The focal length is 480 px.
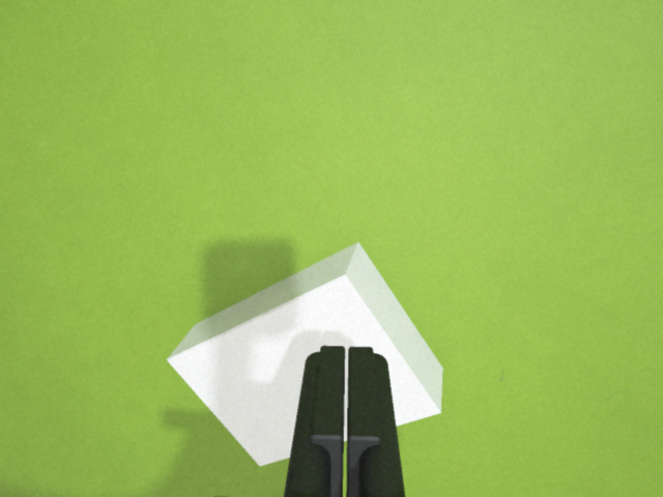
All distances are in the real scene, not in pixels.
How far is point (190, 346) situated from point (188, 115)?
9.6 cm

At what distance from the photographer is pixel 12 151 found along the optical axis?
0.212m

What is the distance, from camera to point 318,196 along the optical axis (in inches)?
7.38

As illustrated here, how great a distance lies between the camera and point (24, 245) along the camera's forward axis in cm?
23.6

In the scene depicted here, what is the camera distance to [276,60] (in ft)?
0.551

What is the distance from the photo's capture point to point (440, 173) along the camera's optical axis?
172 millimetres

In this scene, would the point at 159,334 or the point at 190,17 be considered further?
the point at 159,334

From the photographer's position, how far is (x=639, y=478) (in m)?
0.214

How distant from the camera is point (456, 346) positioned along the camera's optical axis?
204 millimetres

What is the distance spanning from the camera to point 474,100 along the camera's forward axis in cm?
15.9

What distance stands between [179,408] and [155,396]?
1.5 cm

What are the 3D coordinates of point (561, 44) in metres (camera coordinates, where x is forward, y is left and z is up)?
(0.146, -0.070, 0.062)

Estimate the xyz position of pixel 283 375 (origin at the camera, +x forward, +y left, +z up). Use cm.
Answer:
(19.7, 2.0, -5.2)

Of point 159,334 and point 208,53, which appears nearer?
point 208,53

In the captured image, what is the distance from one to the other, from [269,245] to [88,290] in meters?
0.104

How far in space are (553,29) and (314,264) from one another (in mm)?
118

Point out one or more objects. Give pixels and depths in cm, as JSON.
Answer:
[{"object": "box", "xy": [291, 325], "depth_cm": 18.4}]

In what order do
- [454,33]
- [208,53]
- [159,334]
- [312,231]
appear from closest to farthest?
[454,33], [208,53], [312,231], [159,334]
